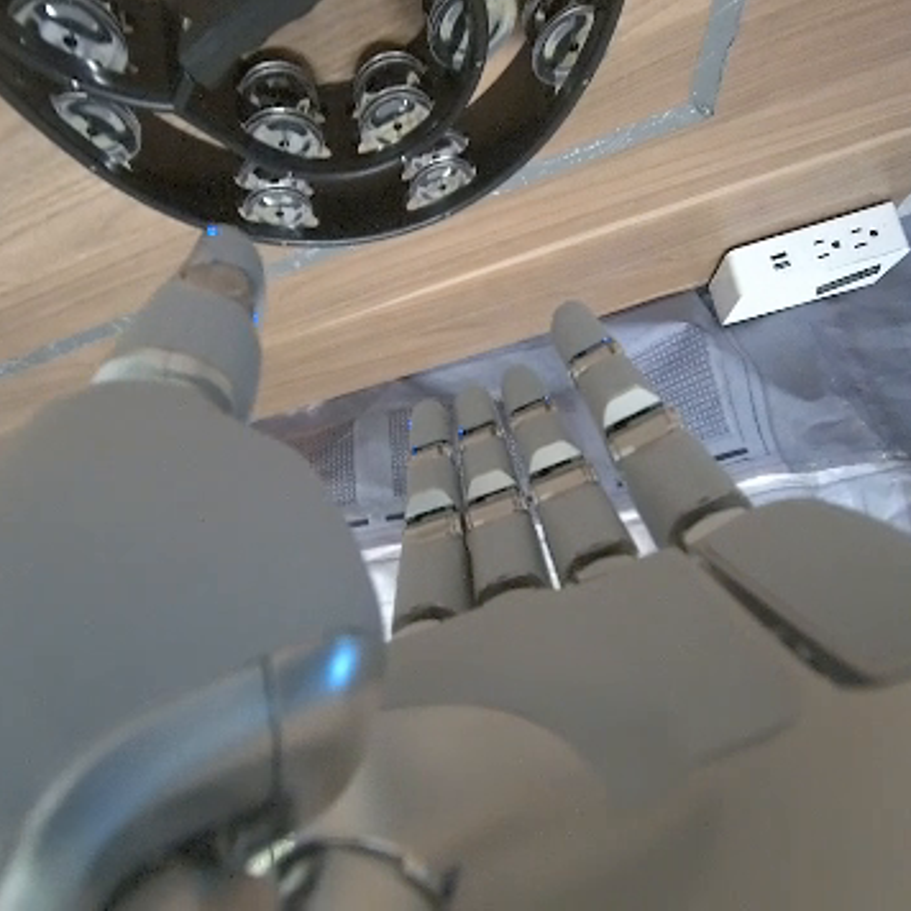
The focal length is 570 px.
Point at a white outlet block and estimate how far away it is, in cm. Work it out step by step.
Pixel: (827, 259)
Endpoints: (798, 232), (818, 298)
Apparent size = sqrt((818 - 798)^2 + (298 - 232)^2) = 69 px
True size: about 6.5 cm
Depth = focal length * true size / apparent size = 570 * 6.5 / 69 = 53.7 cm
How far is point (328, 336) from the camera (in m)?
0.531
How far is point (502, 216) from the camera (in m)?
0.406
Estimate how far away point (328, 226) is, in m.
0.313
